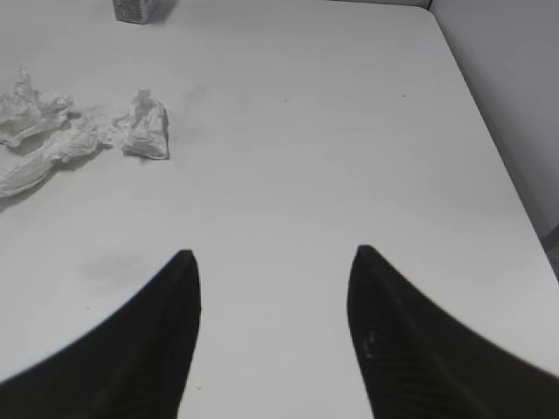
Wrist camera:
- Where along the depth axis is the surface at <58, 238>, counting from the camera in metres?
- Maybe 0.350 metres.
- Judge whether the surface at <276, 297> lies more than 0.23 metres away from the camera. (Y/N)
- Y
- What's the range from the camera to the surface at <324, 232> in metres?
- Roughly 0.377 metres.
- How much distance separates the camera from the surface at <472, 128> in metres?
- Close to 0.480 metres.
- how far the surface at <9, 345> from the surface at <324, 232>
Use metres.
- My estimate is 0.249 metres.
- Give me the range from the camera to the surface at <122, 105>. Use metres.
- 0.452 metres, roughly.
